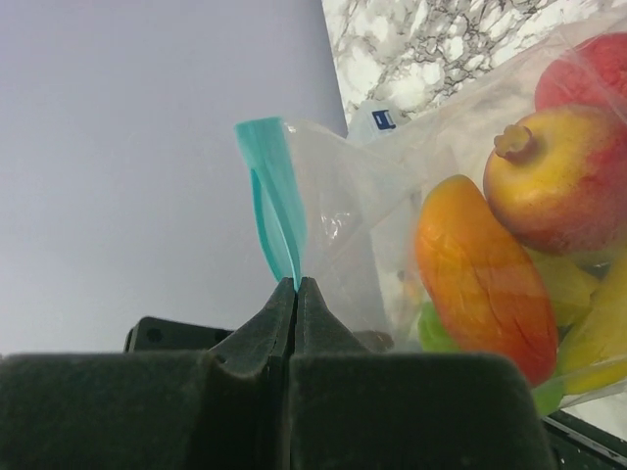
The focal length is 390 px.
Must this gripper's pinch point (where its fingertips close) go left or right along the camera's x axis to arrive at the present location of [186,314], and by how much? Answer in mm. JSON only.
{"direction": "left", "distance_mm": 211}

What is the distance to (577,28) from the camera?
266 millimetres

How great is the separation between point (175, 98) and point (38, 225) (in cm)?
29.3

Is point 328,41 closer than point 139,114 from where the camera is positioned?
No

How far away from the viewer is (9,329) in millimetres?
574

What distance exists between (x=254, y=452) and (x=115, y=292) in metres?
0.640

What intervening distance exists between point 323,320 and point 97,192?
0.625 metres

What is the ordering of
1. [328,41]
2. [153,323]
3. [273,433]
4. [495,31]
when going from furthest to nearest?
1. [328,41]
2. [495,31]
3. [153,323]
4. [273,433]

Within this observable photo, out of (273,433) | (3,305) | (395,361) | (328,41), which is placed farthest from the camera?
(328,41)

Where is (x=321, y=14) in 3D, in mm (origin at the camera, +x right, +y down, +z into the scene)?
(11, -415, 710)

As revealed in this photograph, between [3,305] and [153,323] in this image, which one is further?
[3,305]

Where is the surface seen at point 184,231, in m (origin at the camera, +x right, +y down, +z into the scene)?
(-0.220, -0.009, 0.644)

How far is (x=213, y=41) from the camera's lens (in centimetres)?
65.7

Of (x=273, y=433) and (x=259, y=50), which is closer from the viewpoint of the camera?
(x=273, y=433)

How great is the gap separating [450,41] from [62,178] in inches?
22.91

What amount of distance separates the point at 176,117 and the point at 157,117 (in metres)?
0.031

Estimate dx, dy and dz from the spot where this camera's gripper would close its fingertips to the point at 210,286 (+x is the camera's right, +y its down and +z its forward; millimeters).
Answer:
(-174, 64, 505)

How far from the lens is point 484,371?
0.033 m

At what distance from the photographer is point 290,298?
0.119 meters

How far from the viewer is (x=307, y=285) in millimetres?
133

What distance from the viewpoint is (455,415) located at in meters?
0.031

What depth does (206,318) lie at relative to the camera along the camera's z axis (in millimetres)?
653

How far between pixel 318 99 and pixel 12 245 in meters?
0.551

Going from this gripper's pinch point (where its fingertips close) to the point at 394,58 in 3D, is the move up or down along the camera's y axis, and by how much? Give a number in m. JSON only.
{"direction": "up", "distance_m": 0.246}

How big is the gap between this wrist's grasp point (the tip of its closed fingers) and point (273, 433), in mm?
88

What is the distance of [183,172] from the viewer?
643 mm

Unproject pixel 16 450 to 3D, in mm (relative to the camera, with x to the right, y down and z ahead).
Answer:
(-23, 17, 30)
